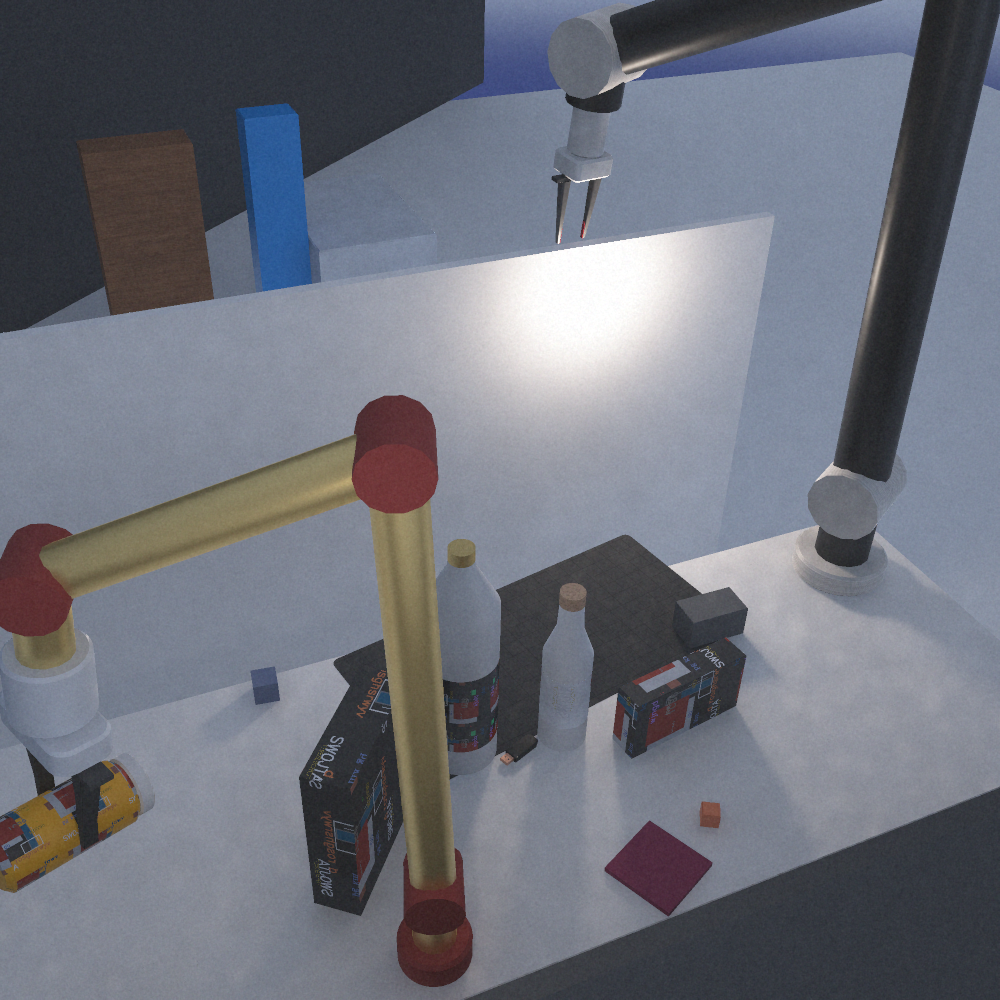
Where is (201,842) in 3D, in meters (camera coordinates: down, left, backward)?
(0.382, 0.333, -1.262)

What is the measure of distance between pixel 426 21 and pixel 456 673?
4.750 meters

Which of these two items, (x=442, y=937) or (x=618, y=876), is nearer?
(x=442, y=937)

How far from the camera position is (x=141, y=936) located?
1.167 m

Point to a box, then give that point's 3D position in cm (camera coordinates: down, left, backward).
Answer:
[352, 796], at (28.3, 14.1, -108.2)

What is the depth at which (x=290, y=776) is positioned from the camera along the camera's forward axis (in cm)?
134.0

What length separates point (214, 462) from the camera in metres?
1.666

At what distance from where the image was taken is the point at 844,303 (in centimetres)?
396.3

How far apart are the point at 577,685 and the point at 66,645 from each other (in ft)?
2.039

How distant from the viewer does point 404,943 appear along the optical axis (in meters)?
1.129

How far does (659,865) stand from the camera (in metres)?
1.244

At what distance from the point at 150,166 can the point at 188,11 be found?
1.175 metres

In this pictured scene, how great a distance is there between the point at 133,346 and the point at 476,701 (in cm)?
67.7

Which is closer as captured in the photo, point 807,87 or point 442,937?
point 442,937

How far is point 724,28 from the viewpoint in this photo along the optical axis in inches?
53.67

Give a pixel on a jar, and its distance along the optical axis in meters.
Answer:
[55,823], 0.959 meters

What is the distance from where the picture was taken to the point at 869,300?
142.2 centimetres

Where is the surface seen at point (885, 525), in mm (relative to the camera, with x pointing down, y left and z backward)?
(66, -995, -2924)

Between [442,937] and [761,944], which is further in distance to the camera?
[442,937]
